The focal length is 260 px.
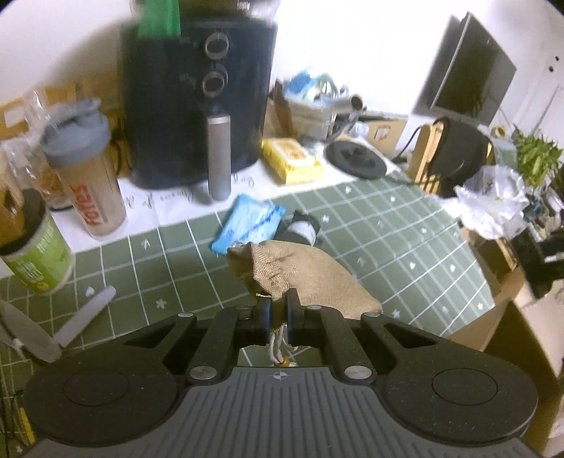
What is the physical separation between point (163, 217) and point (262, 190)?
177 mm

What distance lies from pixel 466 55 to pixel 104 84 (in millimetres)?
1392

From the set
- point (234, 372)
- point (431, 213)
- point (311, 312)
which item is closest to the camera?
point (234, 372)

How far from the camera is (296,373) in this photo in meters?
0.062

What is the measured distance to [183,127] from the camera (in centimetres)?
33.1

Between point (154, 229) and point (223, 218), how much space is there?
110 millimetres

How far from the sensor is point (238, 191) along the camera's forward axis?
0.448 metres

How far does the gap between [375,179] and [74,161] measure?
0.559 m

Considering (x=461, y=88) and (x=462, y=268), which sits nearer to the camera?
(x=462, y=268)

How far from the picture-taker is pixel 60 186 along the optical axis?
1.108 ft

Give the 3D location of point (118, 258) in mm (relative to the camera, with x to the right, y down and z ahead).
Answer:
(-227, 34, 320)

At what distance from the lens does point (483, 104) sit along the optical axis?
1092mm

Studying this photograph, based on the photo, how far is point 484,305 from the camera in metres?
0.381

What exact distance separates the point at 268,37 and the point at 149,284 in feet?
1.244

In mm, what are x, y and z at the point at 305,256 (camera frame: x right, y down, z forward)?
(16, 14, 162)

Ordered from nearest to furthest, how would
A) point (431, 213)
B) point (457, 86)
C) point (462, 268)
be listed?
1. point (462, 268)
2. point (431, 213)
3. point (457, 86)

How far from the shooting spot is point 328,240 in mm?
412

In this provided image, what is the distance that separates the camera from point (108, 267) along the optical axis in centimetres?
30.7

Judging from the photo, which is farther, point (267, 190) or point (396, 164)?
point (396, 164)

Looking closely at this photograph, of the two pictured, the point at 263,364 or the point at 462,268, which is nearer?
the point at 263,364

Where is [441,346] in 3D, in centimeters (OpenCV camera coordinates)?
(4.9, 3.4, 6.3)

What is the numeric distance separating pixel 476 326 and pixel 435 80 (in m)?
1.204

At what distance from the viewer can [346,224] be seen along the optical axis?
0.443 m
